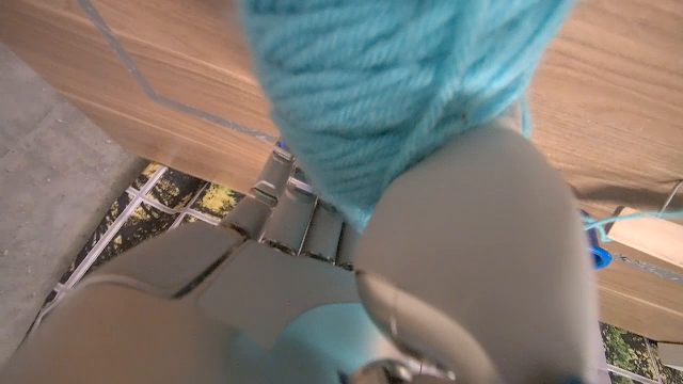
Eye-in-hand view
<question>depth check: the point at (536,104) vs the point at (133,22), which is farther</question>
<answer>The point at (133,22) is more distant.</answer>
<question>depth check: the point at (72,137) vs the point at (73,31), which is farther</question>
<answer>The point at (72,137) is more distant.</answer>
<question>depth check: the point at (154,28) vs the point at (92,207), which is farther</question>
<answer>The point at (92,207) is more distant.</answer>
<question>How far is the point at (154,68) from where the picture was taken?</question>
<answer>Roughly 281 millimetres from the viewpoint.</answer>
